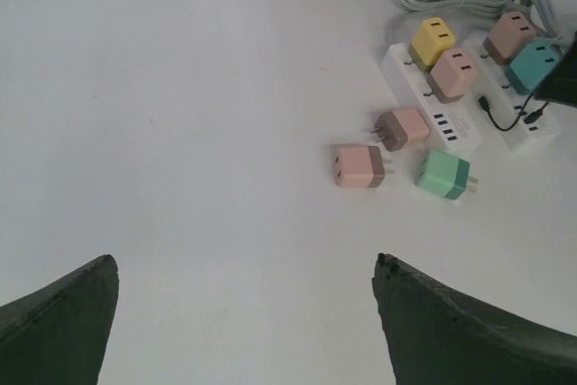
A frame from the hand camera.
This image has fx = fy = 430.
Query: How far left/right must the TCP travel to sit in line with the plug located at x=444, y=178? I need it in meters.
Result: 0.207 m right
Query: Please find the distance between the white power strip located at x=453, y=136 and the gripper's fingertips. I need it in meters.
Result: roughly 0.407 m
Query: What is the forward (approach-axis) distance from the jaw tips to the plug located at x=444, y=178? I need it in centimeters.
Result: roughly 23.2 cm
